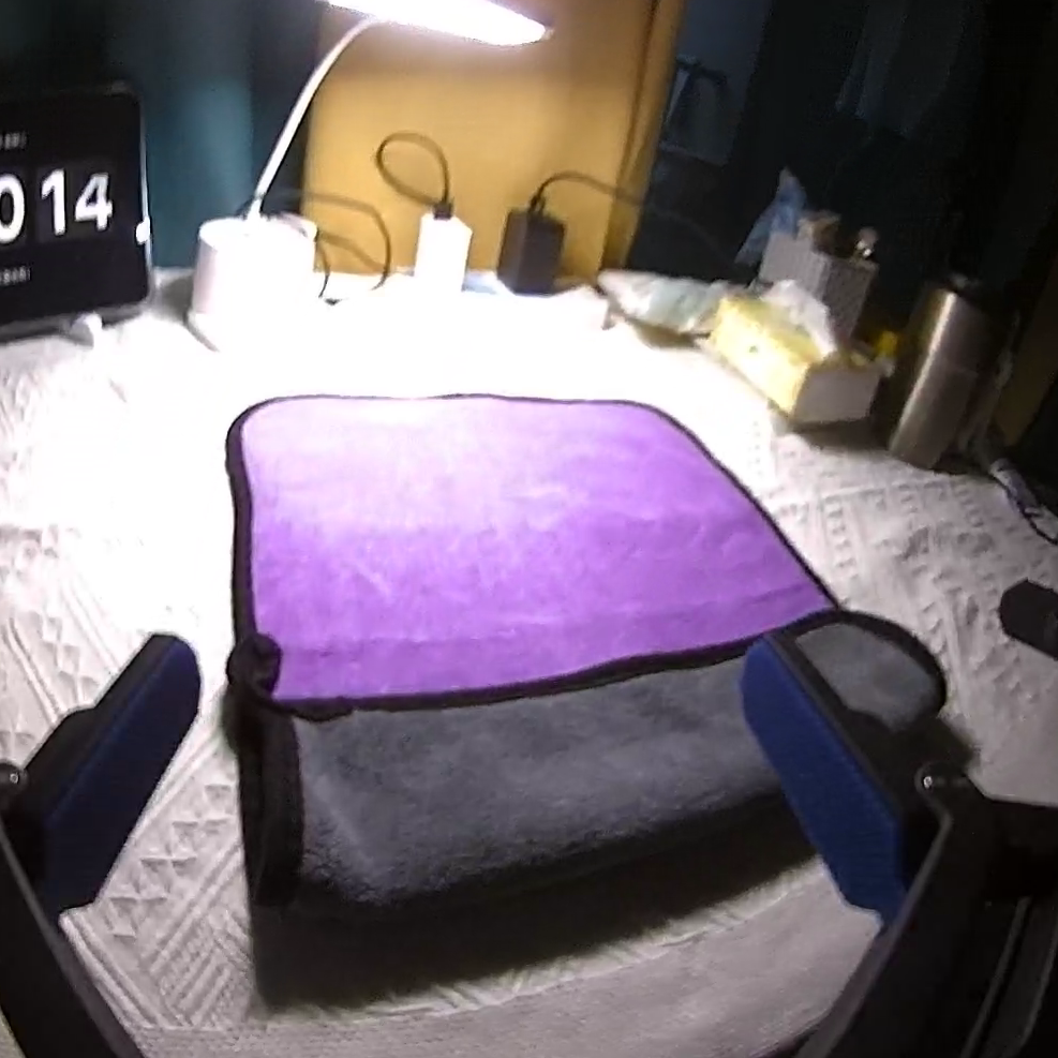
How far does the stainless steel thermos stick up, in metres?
Approx. 0.152 meters.
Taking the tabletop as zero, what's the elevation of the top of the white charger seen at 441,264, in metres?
Approx. 0.076 meters.
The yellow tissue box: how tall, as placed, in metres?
Approx. 0.073 meters.
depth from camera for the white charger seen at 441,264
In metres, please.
Approx. 0.496 meters.
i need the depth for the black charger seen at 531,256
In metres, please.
Approx. 0.532 meters.
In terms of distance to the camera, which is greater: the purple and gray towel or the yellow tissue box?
The yellow tissue box.
